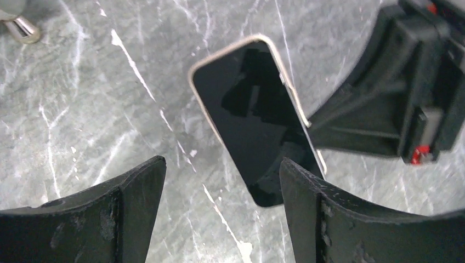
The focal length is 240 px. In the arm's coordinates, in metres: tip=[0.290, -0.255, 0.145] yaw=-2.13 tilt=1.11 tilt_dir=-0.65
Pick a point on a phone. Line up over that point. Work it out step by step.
Phone: at (244, 91)
Where the gripper would land: (206, 171)
Offset right in the picture: about 0.022 m
Offset up in the picture: about 0.060 m
Picture right, in the arm's axes = (cos(yaw), sin(yaw)) = (cos(-2.13), sin(-2.13)) = (-0.531, -0.848)
Picture up, in the arm's axes = (-sin(yaw), cos(yaw)) = (0.848, -0.531)
Move = offset right * picture right + offset up * picture up = 0.022 * (-0.531, -0.848) + 0.060 * (0.848, -0.531) = (0.039, -0.051) m
Target = tip + move = (0.290, -0.255) + (0.039, -0.051) = (0.329, -0.306) m
Distance to move = sqrt(0.039^2 + (-0.051)^2) = 0.064 m
Lined up before the move (within 0.02 m)? 0.064 >= 0.02, so no
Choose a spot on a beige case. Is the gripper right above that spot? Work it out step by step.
Beige case: at (255, 38)
Where the gripper would land: (206, 171)
Offset right in the picture: about 0.024 m
Offset up in the picture: about 0.094 m
Picture right, in the arm's axes = (cos(yaw), sin(yaw)) = (cos(-2.13), sin(-2.13)) = (-0.531, -0.848)
Picture up, in the arm's axes = (-sin(yaw), cos(yaw)) = (0.848, -0.531)
Move = offset right * picture right + offset up * picture up = 0.024 * (-0.531, -0.848) + 0.094 * (0.848, -0.531) = (0.067, -0.070) m
Target = tip + move = (0.290, -0.255) + (0.067, -0.070) = (0.357, -0.325) m
Distance to move = sqrt(0.067^2 + (-0.070)^2) = 0.097 m
Lined up (within 0.02 m)? 0.097 >= 0.02, so no
